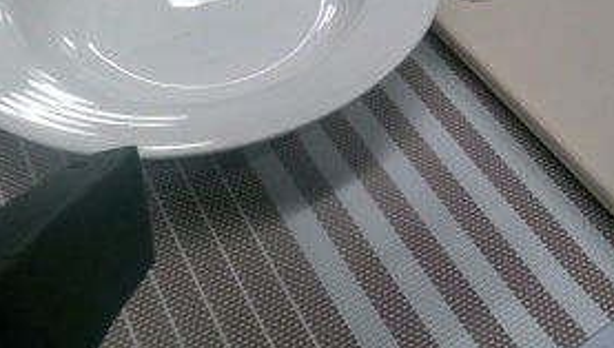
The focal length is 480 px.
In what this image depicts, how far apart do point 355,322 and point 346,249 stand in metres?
0.027

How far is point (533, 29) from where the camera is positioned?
0.226 meters

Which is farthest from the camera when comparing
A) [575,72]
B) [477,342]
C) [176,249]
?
[575,72]

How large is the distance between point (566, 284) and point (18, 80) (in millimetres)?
209

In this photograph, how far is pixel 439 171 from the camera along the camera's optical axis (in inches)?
7.45

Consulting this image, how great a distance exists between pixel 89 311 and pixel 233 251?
0.102 meters

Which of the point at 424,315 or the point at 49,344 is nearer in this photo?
the point at 49,344

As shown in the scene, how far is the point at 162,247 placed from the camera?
0.179 meters

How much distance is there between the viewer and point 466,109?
20.6 centimetres

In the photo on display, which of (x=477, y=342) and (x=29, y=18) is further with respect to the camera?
(x=29, y=18)

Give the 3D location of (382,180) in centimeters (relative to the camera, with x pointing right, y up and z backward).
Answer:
(3.0, -0.3, -18.8)

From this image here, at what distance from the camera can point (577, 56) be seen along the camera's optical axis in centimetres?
21.5

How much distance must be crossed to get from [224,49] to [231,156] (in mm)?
54

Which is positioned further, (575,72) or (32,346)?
(575,72)

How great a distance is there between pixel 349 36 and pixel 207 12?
0.077 m

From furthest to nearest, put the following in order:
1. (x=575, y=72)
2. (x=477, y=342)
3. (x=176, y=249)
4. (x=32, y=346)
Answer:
(x=575, y=72)
(x=176, y=249)
(x=477, y=342)
(x=32, y=346)

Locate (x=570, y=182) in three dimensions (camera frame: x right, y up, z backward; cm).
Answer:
(10.6, -0.3, -18.3)

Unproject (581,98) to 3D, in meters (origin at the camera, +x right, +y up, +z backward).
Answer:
(0.121, 0.033, -0.202)

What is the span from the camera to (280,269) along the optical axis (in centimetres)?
17.1

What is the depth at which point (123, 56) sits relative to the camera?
0.729 feet

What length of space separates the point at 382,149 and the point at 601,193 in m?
0.087

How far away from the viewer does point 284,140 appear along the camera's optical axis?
0.660 ft

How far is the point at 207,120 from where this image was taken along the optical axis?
168mm
